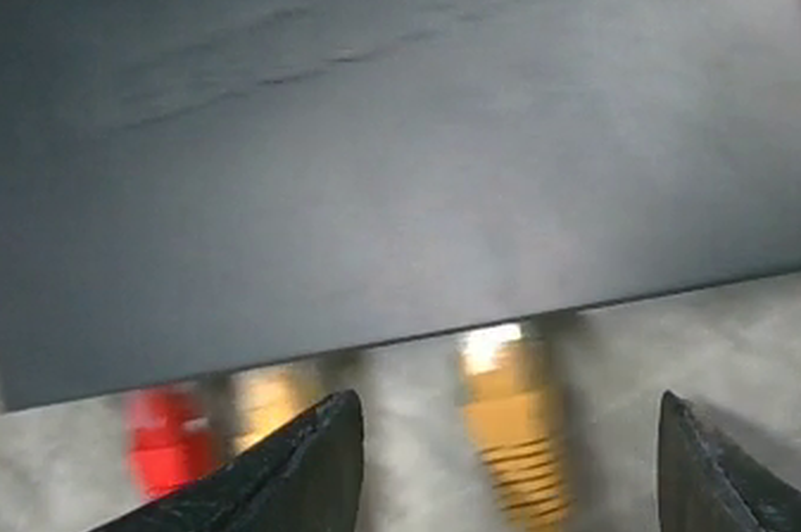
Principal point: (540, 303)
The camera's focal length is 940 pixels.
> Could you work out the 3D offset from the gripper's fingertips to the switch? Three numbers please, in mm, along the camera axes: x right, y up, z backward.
(-22, 57, 8)
